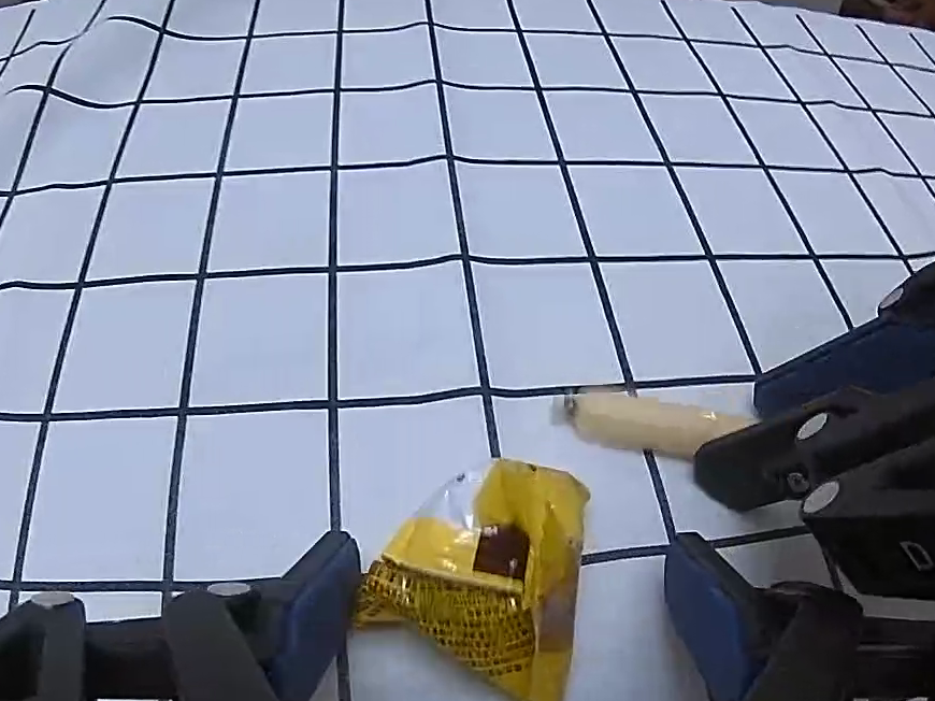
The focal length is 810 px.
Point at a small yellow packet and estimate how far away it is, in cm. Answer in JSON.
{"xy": [482, 569], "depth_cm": 13.3}
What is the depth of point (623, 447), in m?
0.20
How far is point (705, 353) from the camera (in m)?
0.22
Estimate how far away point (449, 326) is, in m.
0.22
